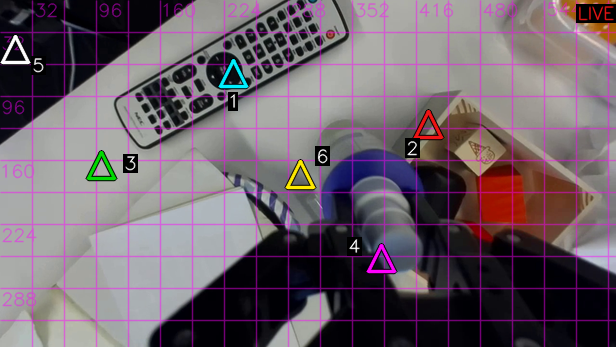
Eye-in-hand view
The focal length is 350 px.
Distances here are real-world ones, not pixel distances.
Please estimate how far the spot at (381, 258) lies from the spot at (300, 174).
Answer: The estimated distance from the spot at (300, 174) to the spot at (381, 258) is 19.6 cm.
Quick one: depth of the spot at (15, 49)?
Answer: From where the picture was taken, the spot at (15, 49) is about 101.9 cm away.
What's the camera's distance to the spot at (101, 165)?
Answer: The distance between the camera and the spot at (101, 165) comes out to 32.2 cm.
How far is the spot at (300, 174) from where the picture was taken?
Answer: The depth of the spot at (300, 174) is 32.5 cm.
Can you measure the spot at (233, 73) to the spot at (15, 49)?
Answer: The estimated distance from the spot at (15, 49) to the spot at (233, 73) is 110.6 cm.
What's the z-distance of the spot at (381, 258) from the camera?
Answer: The spot at (381, 258) appears at a camera distance of 13.5 cm.
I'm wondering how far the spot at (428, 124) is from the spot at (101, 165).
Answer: distance from the spot at (101, 165) to the spot at (428, 124) is roughly 28.9 cm
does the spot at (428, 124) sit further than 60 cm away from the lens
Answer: No.
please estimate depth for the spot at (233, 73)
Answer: The camera is separated from the spot at (233, 73) by 29.3 cm.
